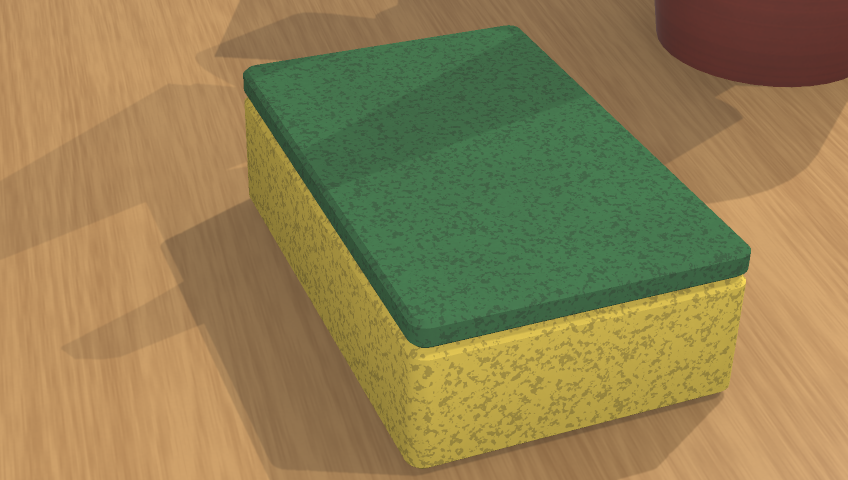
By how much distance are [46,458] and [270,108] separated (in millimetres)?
91

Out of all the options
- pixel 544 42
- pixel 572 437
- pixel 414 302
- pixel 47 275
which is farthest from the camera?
pixel 544 42

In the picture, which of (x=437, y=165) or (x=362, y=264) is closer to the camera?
(x=362, y=264)

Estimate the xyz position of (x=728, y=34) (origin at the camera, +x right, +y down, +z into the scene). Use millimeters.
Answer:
(83, -56, 412)

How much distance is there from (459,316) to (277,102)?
8.7 centimetres

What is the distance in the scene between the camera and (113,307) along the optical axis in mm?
325

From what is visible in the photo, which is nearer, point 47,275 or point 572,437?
point 572,437

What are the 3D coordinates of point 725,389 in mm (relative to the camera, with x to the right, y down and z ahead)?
(60, 30, 302)

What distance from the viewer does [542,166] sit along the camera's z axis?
1.014 ft

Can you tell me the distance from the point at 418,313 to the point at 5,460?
0.084 m

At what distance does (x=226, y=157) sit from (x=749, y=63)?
14.6 centimetres

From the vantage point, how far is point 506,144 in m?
0.317

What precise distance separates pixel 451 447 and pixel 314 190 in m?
0.061

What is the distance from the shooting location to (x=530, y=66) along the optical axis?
0.347 metres

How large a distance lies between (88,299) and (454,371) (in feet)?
0.318

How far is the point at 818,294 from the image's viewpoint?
0.334m

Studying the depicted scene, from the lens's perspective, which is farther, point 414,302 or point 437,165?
point 437,165

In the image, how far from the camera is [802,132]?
0.397 meters

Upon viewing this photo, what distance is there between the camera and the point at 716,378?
0.299 metres

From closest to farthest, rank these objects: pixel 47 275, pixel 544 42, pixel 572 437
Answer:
pixel 572 437 → pixel 47 275 → pixel 544 42

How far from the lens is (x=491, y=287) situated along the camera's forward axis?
0.272 meters

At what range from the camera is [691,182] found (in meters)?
0.374

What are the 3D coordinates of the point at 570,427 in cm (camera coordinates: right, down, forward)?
(2.8, 3.6, 29.0)
